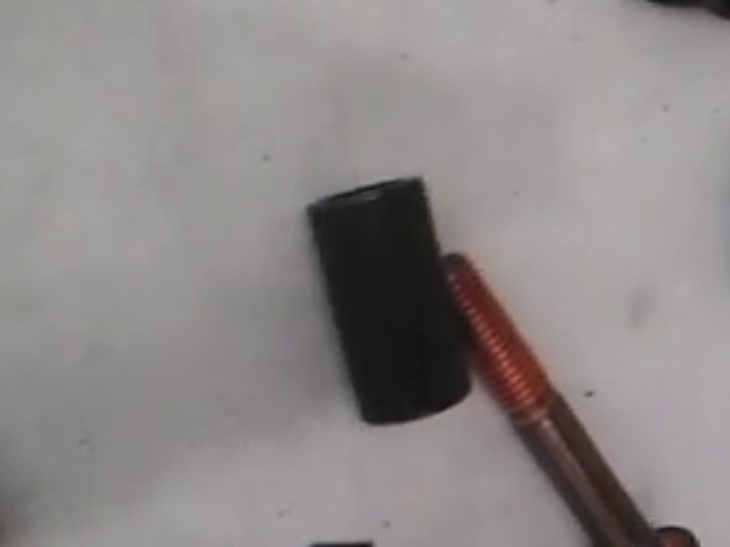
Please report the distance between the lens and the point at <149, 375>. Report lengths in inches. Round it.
7
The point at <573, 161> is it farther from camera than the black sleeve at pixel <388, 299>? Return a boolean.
true
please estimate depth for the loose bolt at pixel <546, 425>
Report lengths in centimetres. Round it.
19
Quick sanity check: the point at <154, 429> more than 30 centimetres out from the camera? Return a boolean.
false
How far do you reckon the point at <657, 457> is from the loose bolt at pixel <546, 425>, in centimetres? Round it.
3
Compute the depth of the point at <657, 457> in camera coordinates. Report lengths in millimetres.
212
